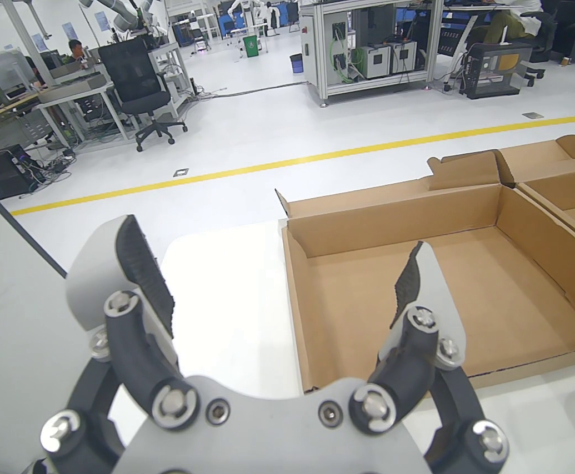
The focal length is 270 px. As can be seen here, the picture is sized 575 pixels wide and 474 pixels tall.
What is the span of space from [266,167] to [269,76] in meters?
2.793

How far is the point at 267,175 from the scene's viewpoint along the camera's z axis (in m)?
1.994

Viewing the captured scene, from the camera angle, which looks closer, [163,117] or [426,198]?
[426,198]

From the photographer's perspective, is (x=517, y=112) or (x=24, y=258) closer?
(x=24, y=258)

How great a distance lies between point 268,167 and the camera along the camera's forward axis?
2.079 metres

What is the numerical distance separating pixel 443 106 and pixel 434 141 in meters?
0.751

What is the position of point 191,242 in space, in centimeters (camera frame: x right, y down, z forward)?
(-17.4, 1.0, 47.7)

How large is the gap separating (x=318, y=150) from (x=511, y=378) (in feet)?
6.886

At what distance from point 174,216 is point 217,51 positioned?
5665mm

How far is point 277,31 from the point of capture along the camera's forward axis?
572.4cm

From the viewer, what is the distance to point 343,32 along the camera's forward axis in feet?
8.447

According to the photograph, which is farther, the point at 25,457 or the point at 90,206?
the point at 90,206

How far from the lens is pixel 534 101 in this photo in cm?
232.6

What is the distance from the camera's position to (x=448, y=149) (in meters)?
1.927

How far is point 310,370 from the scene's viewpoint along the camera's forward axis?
0.223 metres

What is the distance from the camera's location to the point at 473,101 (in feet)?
8.103

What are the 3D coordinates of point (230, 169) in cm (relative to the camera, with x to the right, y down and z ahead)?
(-46.7, -56.2, 215.7)

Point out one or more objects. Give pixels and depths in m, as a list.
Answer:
- desk [80, 94]: 2.666 m
- black office chair [140, 86]: 2.654 m
- green bin [250, 47]: 5.389 m
- aluminium-frame workstation [370, 42]: 2.803 m
